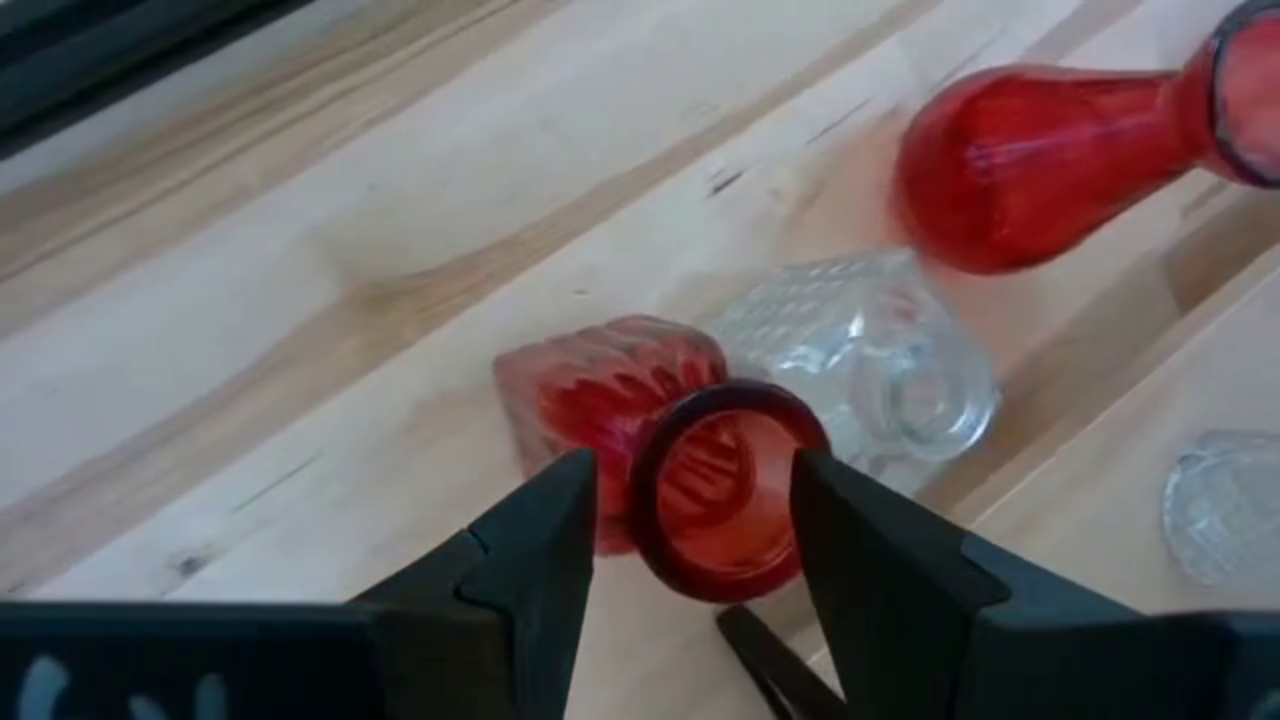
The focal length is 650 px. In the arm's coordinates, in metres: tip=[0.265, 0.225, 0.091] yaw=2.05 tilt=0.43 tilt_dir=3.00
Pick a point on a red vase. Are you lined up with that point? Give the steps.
Red vase: at (1043, 147)
Spot straight below the gripper: (699, 476)
Gap right in the picture ~ 0.121 m
Gap up in the picture ~ 0.080 m
Picture right, in the arm's axes = (cos(yaw), sin(yaw)) = (cos(2.05), sin(2.05)) = (-0.461, 0.887)
Picture up, in the arm's axes = (-sin(yaw), cos(yaw)) = (-0.887, -0.461)
Move = gap right * picture right + gap up * picture up = 0.121 * (-0.461, 0.887) + 0.080 * (-0.887, -0.461) = (-0.127, 0.070) m
New position = tip + move = (0.265, 0.225) + (-0.127, 0.070) = (0.138, 0.295) m
Distance to move = sqrt((-0.127)**2 + 0.070**2) = 0.145 m
Lined up (within 0.02 m)? 0.145 >= 0.02, so no
